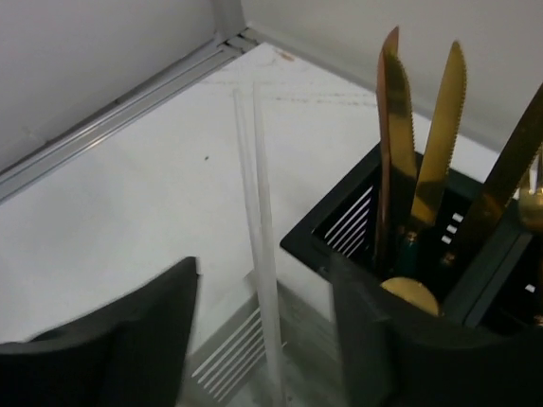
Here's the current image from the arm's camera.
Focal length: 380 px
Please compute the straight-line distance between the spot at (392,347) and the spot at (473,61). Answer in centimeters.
Approximately 41.8 cm.
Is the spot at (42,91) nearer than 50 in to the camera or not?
Yep.
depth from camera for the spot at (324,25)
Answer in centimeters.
Approximately 51.8 cm.
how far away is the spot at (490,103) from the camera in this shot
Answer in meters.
Approximately 0.406 m.
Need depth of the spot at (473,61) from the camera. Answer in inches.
Approximately 15.5 in.
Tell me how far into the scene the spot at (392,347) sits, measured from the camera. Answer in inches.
Approximately 2.7 in.
